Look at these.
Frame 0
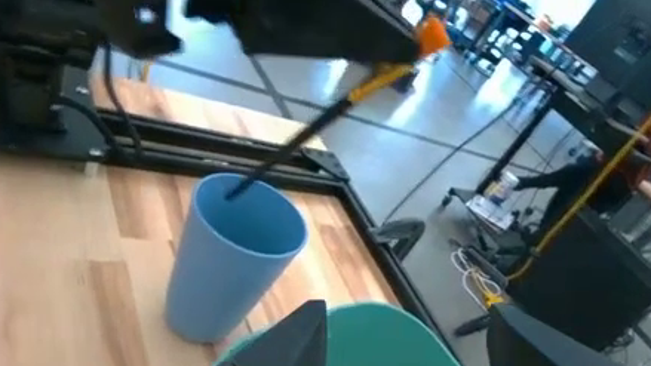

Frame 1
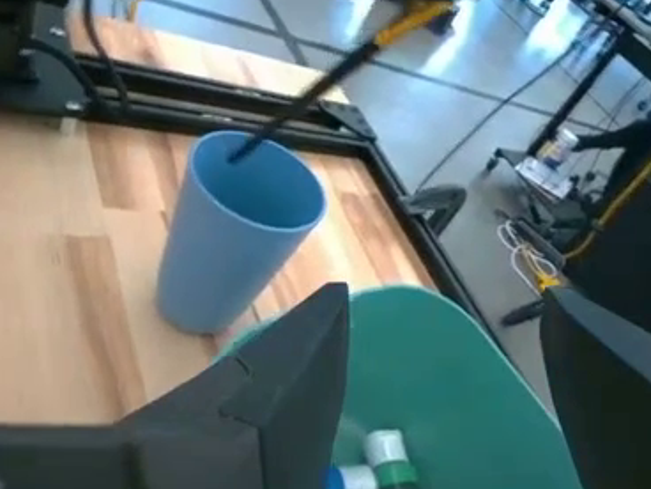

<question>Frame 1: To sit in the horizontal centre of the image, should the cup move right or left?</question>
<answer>right</answer>
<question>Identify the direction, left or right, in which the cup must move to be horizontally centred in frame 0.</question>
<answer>right</answer>
